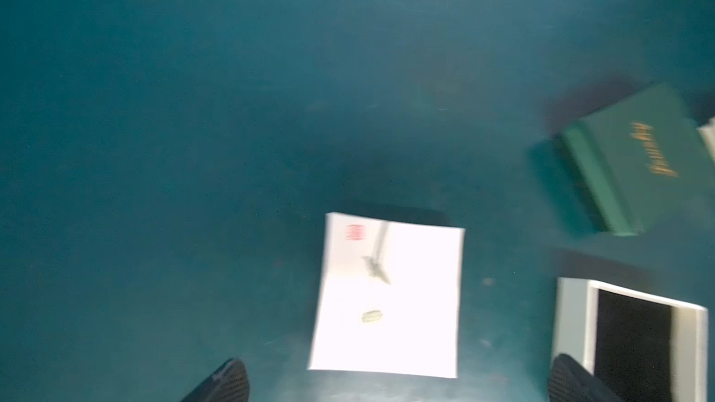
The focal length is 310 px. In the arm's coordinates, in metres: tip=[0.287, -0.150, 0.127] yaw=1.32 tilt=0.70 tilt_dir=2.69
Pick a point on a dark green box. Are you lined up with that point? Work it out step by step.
Dark green box: pixel (637, 158)
Going straight down, the gripper lands at: (373, 305)
Error right in the picture ~ 0.184 m
Error up in the picture ~ 0.091 m
Picture right, in the arm's axes = (cos(yaw), sin(yaw)) = (cos(1.32), sin(1.32)) = (0.248, 0.969)
Picture up, in the arm's axes = (-sin(yaw), cos(yaw)) = (-0.969, 0.248)
Move = error right * picture right + error up * picture up = 0.184 * (0.248, 0.969) + 0.091 * (-0.969, 0.248) = (-0.043, 0.201) m
New position = tip + move = (0.287, -0.150) + (-0.043, 0.201) = (0.244, 0.051) m
Length of the move = sqrt((-0.043)**2 + 0.201**2) = 0.206 m
Lined up (within 0.02 m)? 0.206 >= 0.02, so no
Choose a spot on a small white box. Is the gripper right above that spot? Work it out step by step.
Small white box: pixel (576, 290)
Going straight down, the gripper lands at: (373, 305)
Error right in the picture ~ 0.144 m
Error up in the picture ~ 0.005 m
Picture right, in the arm's axes = (cos(yaw), sin(yaw)) = (cos(1.32), sin(1.32)) = (0.248, 0.969)
Picture up, in the arm's axes = (-sin(yaw), cos(yaw)) = (-0.969, 0.248)
Move = error right * picture right + error up * picture up = 0.144 * (0.248, 0.969) + 0.005 * (-0.969, 0.248) = (0.031, 0.141) m
New position = tip + move = (0.287, -0.150) + (0.031, 0.141) = (0.318, -0.009) m
Length of the move = sqrt(0.031**2 + 0.141**2) = 0.144 m
Lined up (within 0.02 m)? 0.144 >= 0.02, so no
